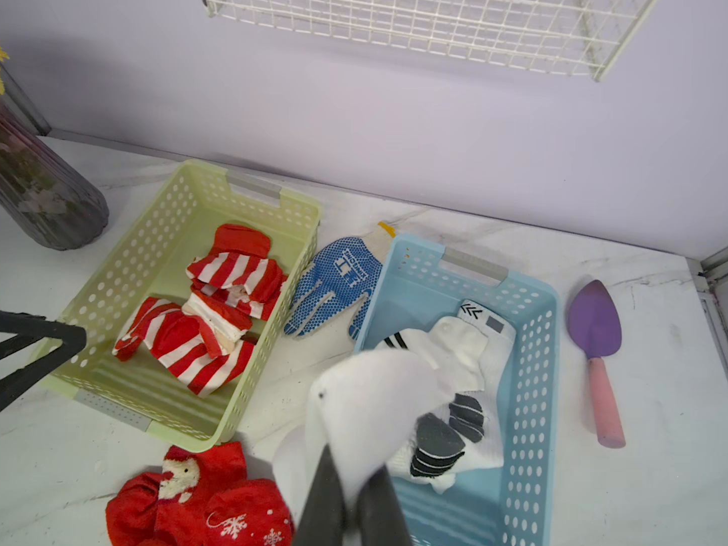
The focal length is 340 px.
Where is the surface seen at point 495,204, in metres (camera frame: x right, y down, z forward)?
(0.213, -0.105, 0.563)

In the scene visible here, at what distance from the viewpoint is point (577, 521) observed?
1.263 feet

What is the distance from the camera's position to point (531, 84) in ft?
1.32

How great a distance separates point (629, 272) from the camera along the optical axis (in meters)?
0.55

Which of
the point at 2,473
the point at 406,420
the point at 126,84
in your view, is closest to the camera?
the point at 406,420

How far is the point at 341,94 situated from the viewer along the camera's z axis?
17.69 inches

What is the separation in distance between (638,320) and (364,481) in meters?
0.59

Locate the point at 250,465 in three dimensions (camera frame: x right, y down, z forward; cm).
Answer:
(-12.8, 20.1, 37.4)

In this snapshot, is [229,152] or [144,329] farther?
[229,152]

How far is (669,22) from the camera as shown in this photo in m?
0.34

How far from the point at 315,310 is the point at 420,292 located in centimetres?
15.1

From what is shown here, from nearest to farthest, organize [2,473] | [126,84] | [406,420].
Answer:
[406,420] → [2,473] → [126,84]

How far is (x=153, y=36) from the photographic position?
1.388 feet

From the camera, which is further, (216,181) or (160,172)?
(160,172)

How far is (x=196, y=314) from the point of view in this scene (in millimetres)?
384

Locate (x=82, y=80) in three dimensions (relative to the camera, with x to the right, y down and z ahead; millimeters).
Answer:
(-432, -275, 492)

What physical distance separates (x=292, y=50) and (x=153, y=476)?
1.582 ft

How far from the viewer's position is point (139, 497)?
333mm

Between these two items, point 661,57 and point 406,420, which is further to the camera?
point 661,57

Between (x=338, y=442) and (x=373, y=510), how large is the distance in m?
0.01

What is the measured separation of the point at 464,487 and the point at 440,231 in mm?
324

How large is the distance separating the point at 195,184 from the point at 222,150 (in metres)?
0.11

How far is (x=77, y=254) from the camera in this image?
46.1 centimetres
